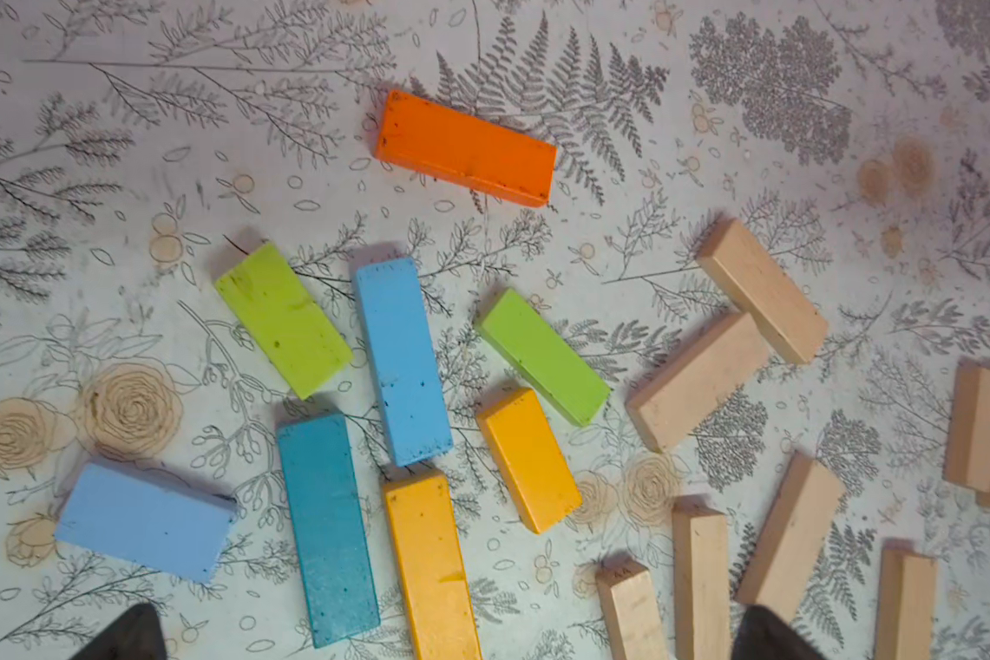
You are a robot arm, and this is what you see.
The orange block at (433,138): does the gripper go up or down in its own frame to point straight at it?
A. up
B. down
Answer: A
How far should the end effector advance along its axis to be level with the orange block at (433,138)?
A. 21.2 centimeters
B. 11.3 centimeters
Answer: A
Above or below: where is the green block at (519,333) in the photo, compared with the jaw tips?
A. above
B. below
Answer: A
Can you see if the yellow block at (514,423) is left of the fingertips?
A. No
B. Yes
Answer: A
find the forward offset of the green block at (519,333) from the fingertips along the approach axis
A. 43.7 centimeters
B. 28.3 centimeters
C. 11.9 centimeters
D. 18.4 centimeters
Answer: D
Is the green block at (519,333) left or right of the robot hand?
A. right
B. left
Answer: A
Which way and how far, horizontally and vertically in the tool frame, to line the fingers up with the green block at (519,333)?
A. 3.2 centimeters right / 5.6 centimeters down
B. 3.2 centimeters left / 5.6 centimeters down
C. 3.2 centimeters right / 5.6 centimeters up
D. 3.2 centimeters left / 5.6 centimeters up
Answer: A
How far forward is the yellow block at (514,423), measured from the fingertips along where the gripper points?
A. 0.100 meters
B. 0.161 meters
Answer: B
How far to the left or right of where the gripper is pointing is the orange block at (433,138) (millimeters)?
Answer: 10 millimeters left
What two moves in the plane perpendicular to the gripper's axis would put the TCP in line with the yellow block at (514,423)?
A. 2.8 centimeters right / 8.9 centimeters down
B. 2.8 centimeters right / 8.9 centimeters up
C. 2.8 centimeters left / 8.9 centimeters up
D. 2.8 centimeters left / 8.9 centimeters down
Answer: A
